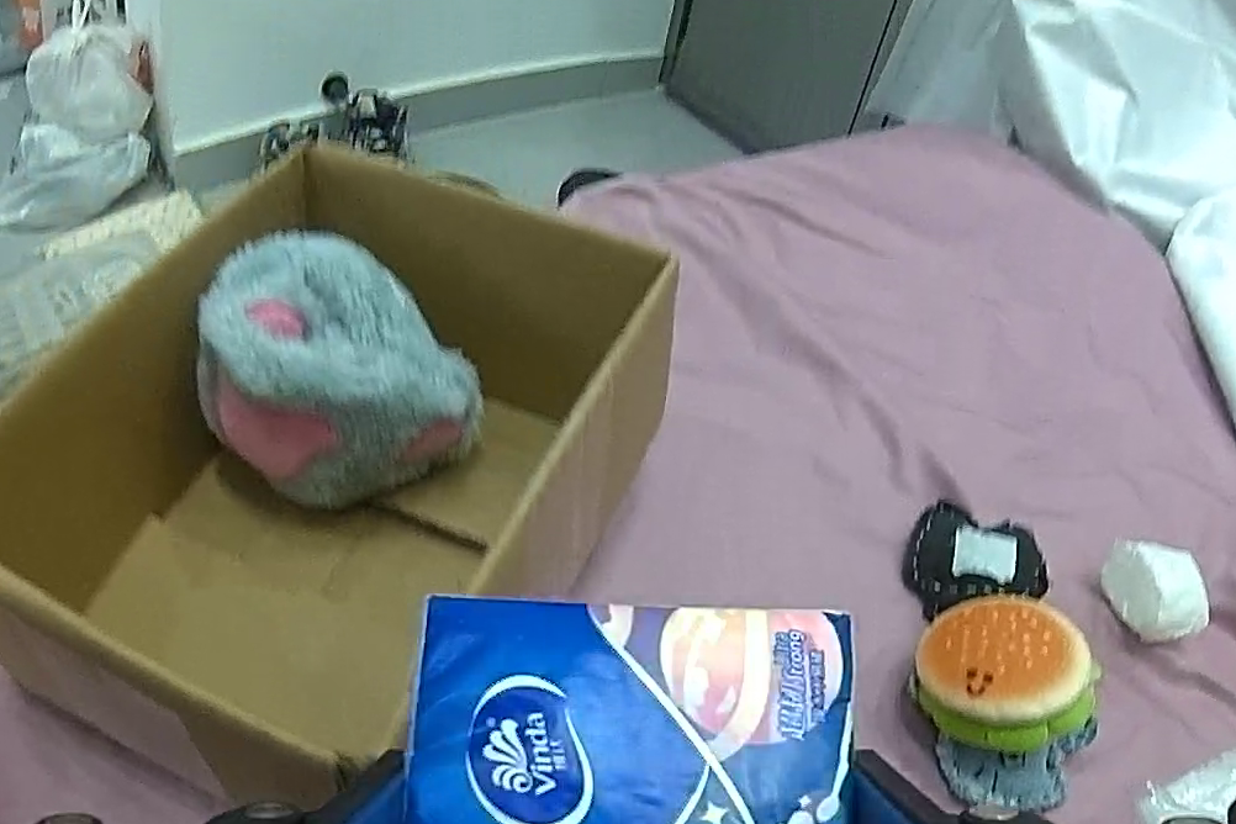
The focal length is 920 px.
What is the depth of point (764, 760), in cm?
12.6
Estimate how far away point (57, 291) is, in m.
0.89
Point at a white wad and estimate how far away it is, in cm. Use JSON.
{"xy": [1153, 590], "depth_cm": 31.3}
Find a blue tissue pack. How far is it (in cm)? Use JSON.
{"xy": [633, 750], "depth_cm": 12.6}
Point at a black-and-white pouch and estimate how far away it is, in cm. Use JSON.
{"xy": [975, 553], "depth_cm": 32.1}
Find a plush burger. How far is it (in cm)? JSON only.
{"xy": [1005, 670], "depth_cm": 26.1}
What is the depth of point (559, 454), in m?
0.23
